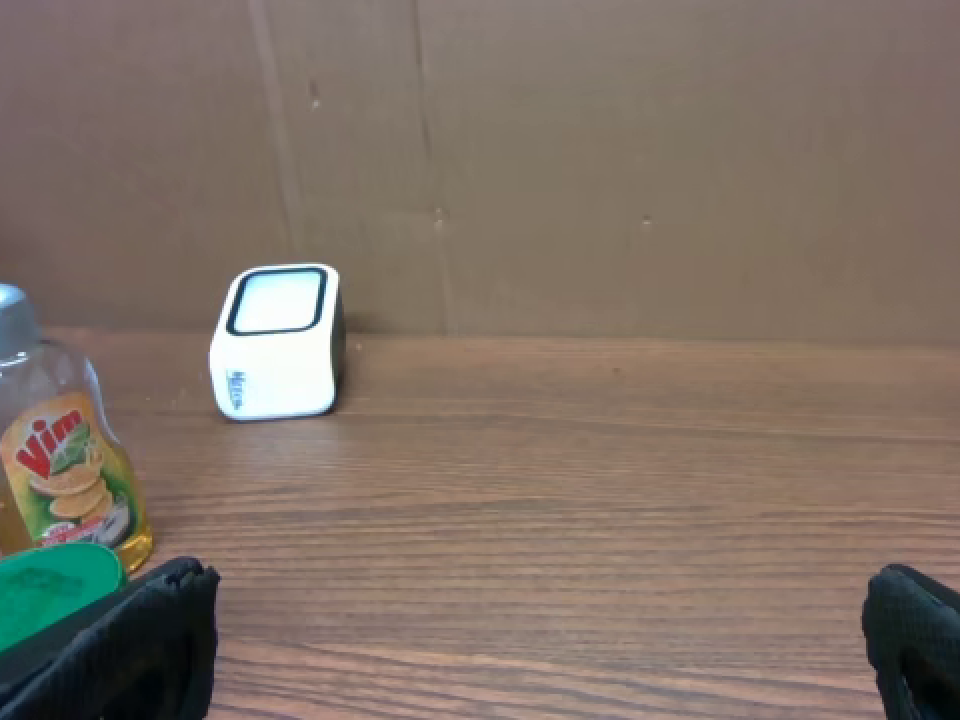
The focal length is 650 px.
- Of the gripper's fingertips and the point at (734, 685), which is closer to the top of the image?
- The gripper's fingertips.
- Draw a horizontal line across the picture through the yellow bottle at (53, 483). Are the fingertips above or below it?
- Below.
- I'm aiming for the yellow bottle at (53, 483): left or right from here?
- Left.
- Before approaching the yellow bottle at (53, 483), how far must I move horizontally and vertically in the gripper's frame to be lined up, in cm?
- Left 24.4 cm / down 11.3 cm.
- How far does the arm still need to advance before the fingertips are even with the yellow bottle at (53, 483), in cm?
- 18.3 cm.
